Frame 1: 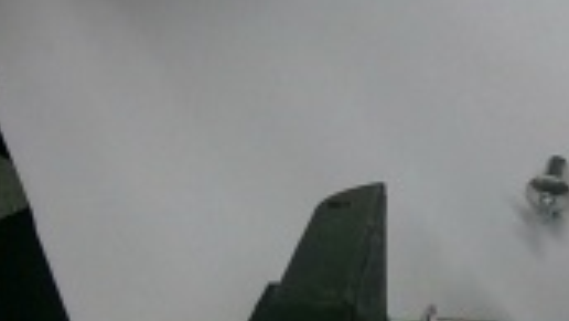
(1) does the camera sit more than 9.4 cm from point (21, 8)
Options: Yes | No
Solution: Yes
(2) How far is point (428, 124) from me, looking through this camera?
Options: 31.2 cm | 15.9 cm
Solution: 15.9 cm
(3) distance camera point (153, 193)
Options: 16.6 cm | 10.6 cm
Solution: 16.6 cm
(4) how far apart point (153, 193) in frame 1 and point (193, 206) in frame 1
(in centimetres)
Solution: 1.0 cm
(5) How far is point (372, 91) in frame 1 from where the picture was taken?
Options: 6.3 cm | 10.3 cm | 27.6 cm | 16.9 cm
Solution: 16.9 cm
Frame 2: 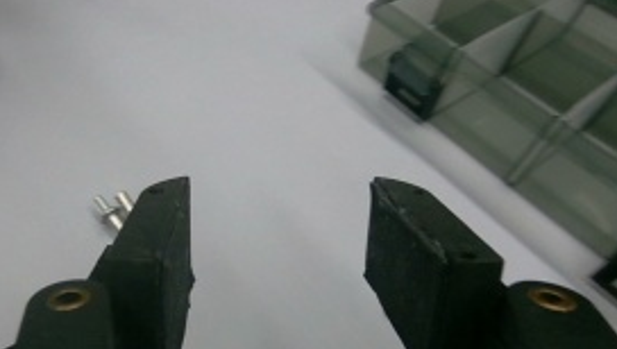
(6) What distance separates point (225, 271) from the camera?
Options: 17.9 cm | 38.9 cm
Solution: 17.9 cm
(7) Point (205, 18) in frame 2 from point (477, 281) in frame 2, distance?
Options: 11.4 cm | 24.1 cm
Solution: 24.1 cm
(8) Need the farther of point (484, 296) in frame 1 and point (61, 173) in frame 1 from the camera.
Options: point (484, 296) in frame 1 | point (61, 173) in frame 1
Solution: point (61, 173) in frame 1
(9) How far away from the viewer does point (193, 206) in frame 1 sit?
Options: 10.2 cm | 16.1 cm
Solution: 16.1 cm
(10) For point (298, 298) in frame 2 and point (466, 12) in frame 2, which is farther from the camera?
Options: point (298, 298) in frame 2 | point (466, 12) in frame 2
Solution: point (466, 12) in frame 2
